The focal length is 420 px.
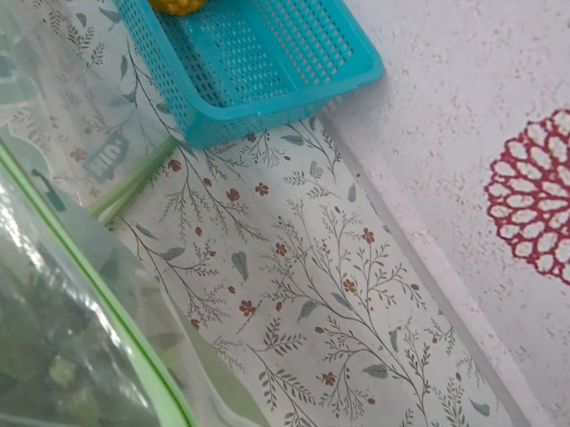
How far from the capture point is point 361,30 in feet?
1.811

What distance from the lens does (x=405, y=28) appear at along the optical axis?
1.773ft

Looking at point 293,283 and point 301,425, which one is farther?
point 293,283

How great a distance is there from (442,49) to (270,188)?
23.6cm

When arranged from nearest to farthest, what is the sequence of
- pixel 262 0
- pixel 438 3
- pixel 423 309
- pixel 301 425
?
1. pixel 301 425
2. pixel 438 3
3. pixel 423 309
4. pixel 262 0

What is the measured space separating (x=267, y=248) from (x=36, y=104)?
30.1 cm

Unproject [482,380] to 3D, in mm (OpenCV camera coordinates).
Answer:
(227, 188, 535)

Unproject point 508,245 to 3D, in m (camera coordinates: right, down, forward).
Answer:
(0.248, 0.037, 0.534)

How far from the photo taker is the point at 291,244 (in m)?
0.499

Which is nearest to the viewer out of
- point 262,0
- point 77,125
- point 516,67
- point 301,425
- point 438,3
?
point 301,425

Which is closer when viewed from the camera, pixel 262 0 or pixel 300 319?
pixel 300 319

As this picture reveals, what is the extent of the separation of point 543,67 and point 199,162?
35.2cm

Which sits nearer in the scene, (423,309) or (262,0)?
(423,309)

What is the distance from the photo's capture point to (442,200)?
573 mm

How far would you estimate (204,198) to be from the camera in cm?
47.3

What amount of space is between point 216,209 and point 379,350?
0.236 metres

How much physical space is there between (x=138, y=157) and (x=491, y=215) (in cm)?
41.3

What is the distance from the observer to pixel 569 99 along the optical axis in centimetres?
45.5

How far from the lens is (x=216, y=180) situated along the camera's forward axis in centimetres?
49.1

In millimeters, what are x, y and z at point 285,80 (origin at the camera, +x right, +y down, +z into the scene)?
(-6, -174, 612)

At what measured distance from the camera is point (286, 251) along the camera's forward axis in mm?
491

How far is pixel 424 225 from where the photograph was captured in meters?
0.599

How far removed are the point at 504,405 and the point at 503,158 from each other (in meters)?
0.269
